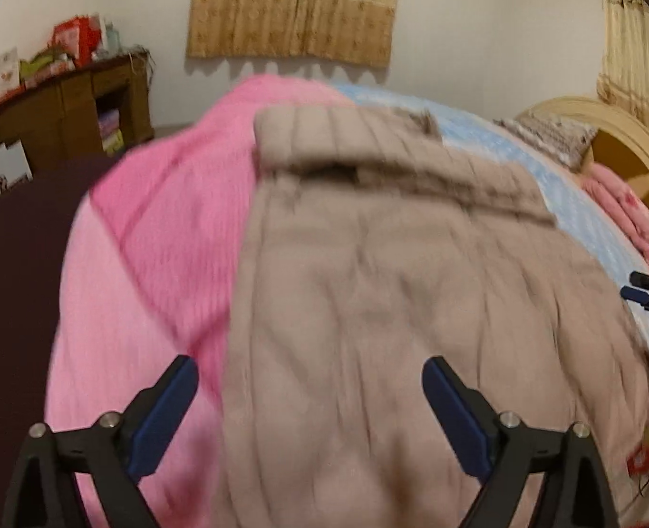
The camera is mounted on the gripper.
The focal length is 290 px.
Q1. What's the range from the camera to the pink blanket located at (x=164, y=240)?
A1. 23.8 cm

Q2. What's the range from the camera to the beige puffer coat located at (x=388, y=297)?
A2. 19.8 cm

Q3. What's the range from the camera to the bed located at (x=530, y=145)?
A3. 125.8 cm

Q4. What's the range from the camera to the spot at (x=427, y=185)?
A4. 33.0 cm

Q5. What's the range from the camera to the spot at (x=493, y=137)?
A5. 104.9 cm

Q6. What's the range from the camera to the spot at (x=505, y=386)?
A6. 15.1 cm

